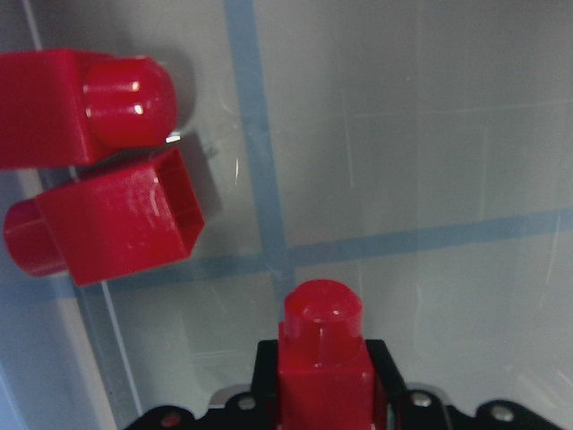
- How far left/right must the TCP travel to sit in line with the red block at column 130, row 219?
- 2.3 inches left
